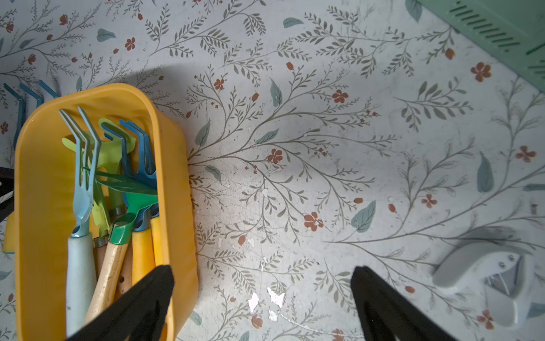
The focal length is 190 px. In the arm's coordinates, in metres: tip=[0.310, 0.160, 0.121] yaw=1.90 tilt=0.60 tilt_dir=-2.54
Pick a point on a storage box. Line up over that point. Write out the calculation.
Storage box: at (173, 176)
Where the gripper would land: (285, 229)
Gap right in the picture: about -0.107 m
Gap up in the picture: about 0.052 m
Picture right, in the arm's axes = (cos(yaw), sin(yaw)) = (cos(1.90), sin(1.90)) = (-0.323, 0.946)
Picture up, in the arm's axes = (-sin(yaw), cos(yaw)) = (-0.946, -0.323)
Move = gap right * picture right + gap up * picture up = -0.107 * (-0.323, 0.946) + 0.052 * (-0.946, -0.323) = (-0.015, -0.118) m
Target = tip + move = (0.310, 0.160) + (-0.015, -0.118) = (0.295, 0.042) m
Distance to move = sqrt((-0.015)^2 + (-0.118)^2) = 0.119 m
Lined up before moving (within 0.02 m)? 0.119 >= 0.02, so no
